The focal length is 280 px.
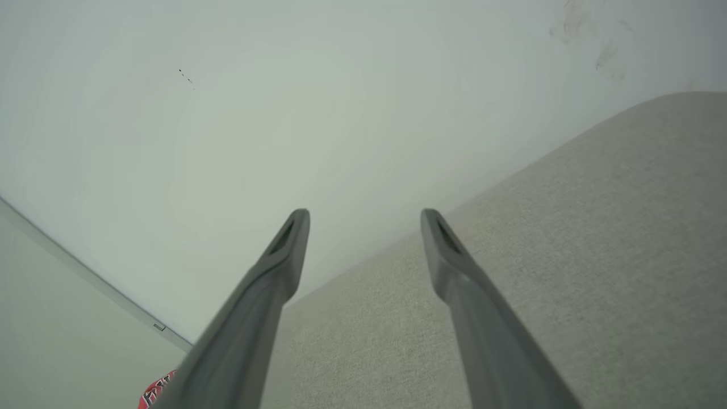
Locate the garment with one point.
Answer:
(151, 396)

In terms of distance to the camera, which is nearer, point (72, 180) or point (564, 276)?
point (564, 276)

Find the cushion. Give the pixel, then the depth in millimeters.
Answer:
(567, 255), 251 millimeters

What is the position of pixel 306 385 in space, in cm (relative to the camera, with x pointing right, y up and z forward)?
(-7.1, -23.0, 34.1)

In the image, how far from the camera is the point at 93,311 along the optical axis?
0.805m

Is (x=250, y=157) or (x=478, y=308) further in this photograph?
(x=250, y=157)

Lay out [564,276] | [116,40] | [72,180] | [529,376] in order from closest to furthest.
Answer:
[529,376] → [564,276] → [116,40] → [72,180]

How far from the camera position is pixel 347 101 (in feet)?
1.857

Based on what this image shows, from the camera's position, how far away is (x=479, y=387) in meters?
0.061

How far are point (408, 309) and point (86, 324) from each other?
39.78 inches

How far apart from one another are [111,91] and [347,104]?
55.0 centimetres

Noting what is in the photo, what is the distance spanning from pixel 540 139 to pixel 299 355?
0.596m

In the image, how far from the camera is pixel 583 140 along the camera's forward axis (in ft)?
1.258

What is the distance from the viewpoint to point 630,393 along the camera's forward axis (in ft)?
0.511

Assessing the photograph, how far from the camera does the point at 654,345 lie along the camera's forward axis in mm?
164

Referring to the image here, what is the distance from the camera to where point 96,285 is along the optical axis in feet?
2.781

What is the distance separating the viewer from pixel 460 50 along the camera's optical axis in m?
0.509

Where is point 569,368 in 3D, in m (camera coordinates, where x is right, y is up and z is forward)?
(0.143, -0.116, 0.185)

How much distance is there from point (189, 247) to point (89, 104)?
42.3 centimetres
